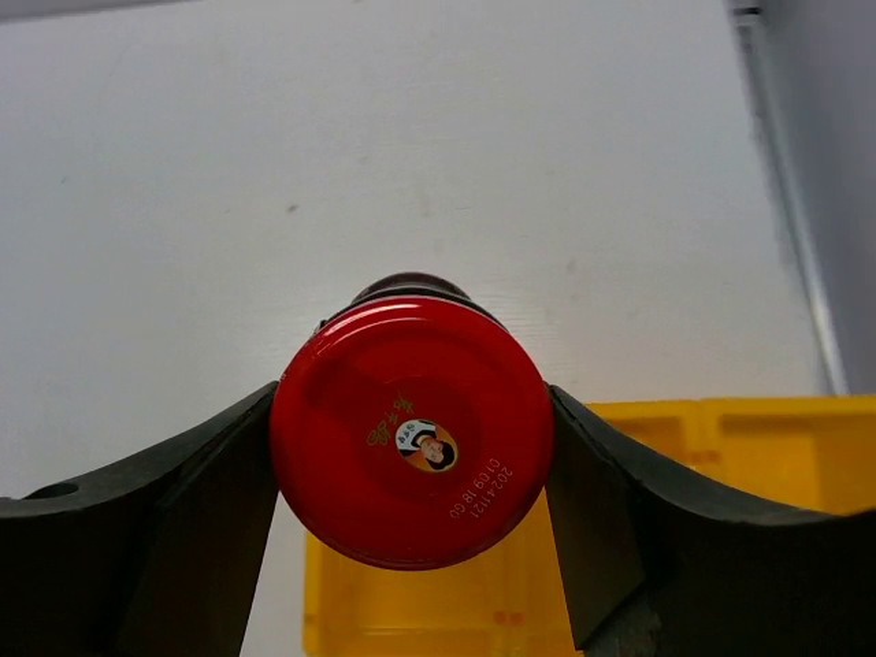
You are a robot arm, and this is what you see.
<question>Teleop here, how wide is the stout dark jar near (x=412, y=459) so I can set the jaws? Answer in a sentence.</question>
<answer>I'd estimate 65 mm.</answer>
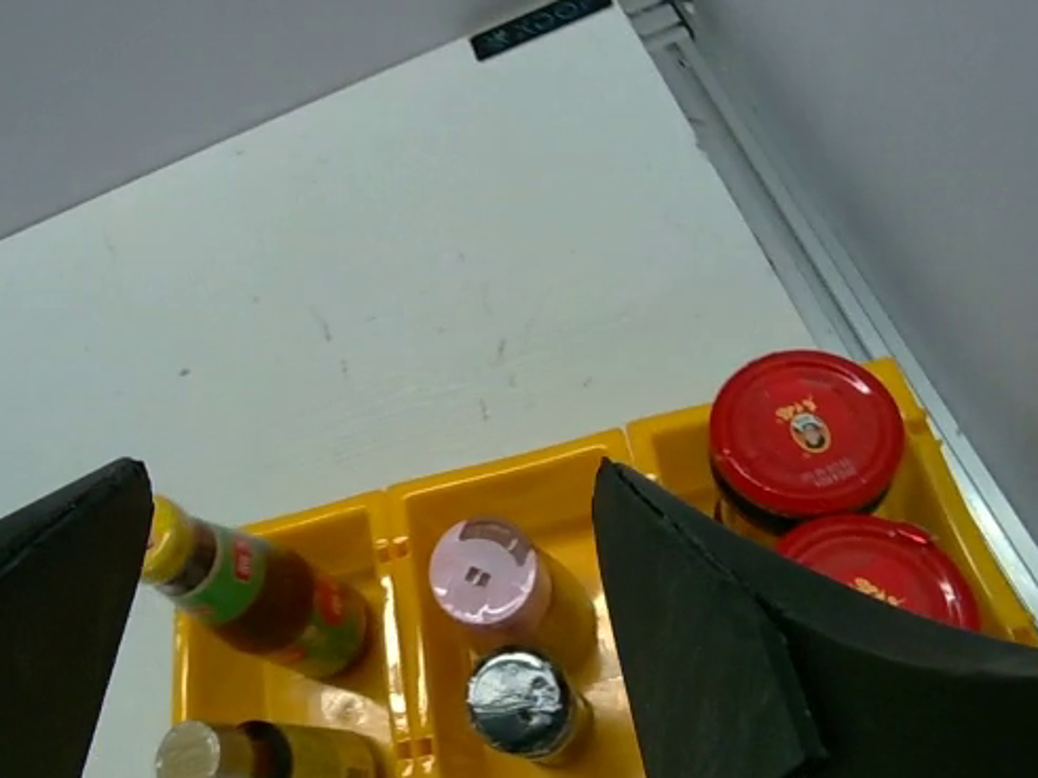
<question>Teleop here, how wide is the shiny cap near (x=527, y=705) so I can set the jaws? Answer in a sentence.</question>
<answer>I'd estimate 40 mm.</answer>
